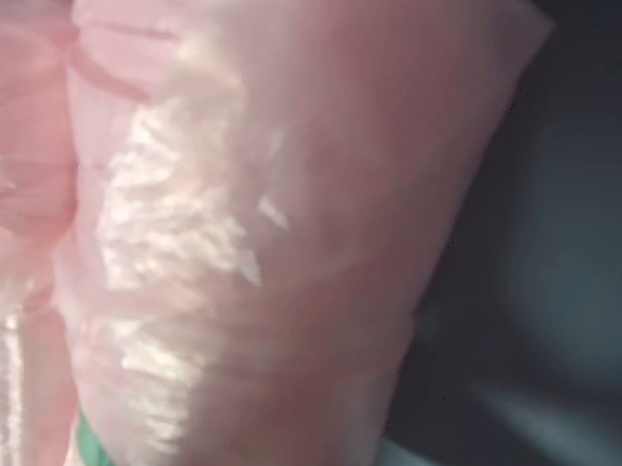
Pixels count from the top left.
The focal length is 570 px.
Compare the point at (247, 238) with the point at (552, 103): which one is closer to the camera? the point at (247, 238)
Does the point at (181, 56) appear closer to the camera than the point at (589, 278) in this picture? yes
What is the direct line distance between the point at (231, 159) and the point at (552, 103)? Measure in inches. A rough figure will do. 2 inches
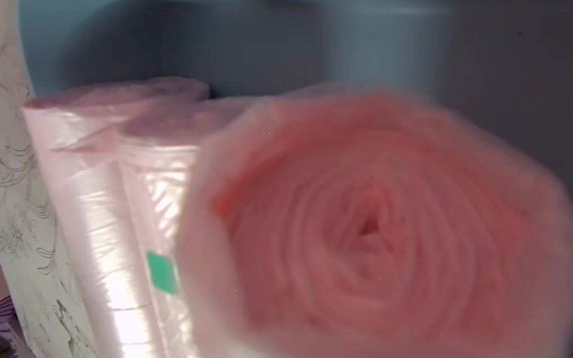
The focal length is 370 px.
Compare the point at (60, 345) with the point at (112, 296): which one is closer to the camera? the point at (112, 296)
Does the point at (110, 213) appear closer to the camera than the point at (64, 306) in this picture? yes
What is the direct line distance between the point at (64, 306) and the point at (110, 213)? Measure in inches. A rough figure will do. 13 inches
